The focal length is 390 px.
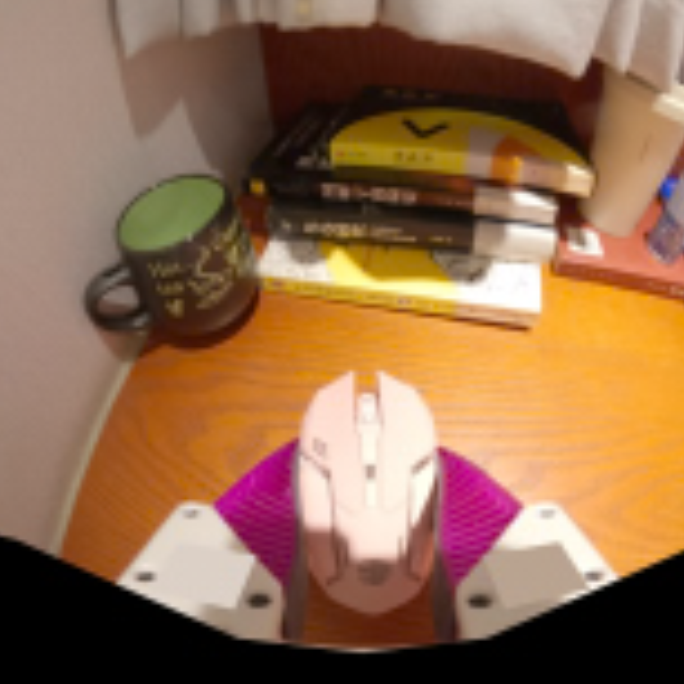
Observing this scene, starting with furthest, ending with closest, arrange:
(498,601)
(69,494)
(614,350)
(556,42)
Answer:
1. (614,350)
2. (69,494)
3. (556,42)
4. (498,601)

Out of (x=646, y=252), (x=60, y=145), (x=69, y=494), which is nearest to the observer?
(x=60, y=145)

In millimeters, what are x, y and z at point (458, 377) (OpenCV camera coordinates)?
(77, 25, 252)

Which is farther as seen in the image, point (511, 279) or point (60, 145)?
point (511, 279)

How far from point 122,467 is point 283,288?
0.182 metres

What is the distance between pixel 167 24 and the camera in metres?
0.178

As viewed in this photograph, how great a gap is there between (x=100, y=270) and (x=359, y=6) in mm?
226

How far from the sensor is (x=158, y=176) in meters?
0.260

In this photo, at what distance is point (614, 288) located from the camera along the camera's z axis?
0.281m

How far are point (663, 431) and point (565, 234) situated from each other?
187 millimetres

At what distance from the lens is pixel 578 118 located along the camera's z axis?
0.991 feet

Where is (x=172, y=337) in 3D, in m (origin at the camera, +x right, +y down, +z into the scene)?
(-0.133, -0.001, 0.288)

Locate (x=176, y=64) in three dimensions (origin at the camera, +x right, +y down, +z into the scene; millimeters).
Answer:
(-135, -211, 228)

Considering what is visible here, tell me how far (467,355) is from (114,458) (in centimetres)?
26.0

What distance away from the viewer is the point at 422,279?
27.0cm

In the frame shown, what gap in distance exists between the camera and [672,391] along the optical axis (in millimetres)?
222

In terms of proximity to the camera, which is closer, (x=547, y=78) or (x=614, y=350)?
(x=614, y=350)

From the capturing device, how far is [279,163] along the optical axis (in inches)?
11.34

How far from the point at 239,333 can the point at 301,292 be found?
0.056 metres

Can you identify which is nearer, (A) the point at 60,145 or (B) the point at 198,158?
(A) the point at 60,145

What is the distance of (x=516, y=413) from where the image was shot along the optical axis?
23.4cm

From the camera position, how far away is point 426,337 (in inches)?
10.70

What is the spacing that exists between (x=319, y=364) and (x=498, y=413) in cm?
12.3
